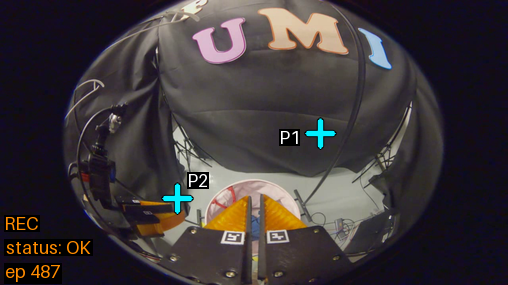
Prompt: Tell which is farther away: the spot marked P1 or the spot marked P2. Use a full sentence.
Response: Of the two, the spot marked P1 and the spot marked P2, the farther is the spot marked P2.

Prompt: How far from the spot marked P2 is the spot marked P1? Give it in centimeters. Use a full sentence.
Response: The vector from the spot marked P1 to the spot marked P2 has a length of 122.9 cm.

